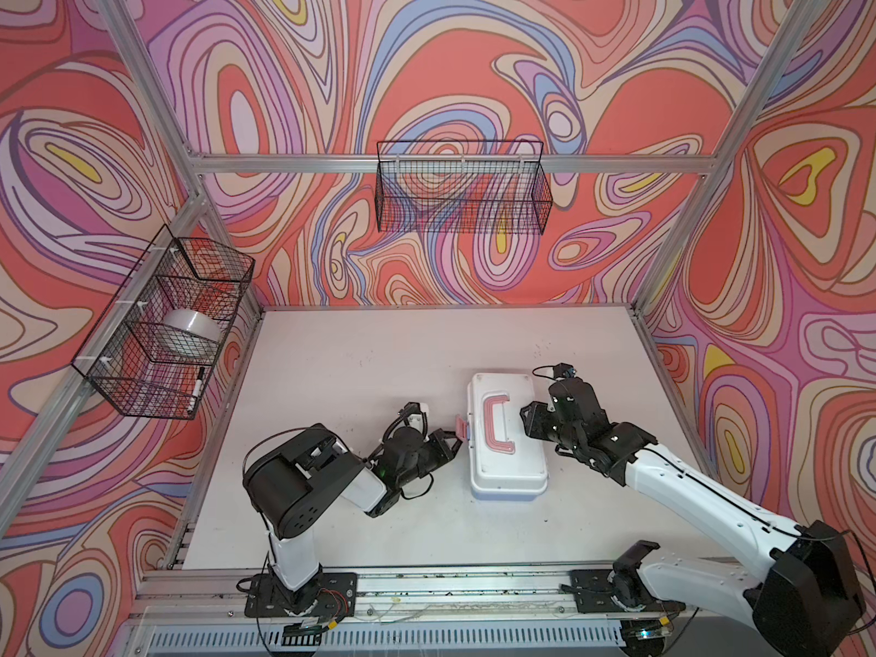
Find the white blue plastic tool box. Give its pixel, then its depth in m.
(507, 463), 0.790 m
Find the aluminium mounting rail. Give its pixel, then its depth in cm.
(520, 595), 75.8 cm
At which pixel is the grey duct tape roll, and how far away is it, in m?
(200, 324), 0.751 m
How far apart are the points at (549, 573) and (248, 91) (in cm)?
114.7
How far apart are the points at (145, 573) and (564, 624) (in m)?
0.791
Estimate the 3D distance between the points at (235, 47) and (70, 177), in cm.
38.9
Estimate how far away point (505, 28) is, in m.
0.767
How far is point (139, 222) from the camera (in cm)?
78.5
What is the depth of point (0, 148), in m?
0.525
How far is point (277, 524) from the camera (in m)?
0.475
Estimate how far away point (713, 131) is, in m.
0.885
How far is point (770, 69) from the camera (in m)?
0.775
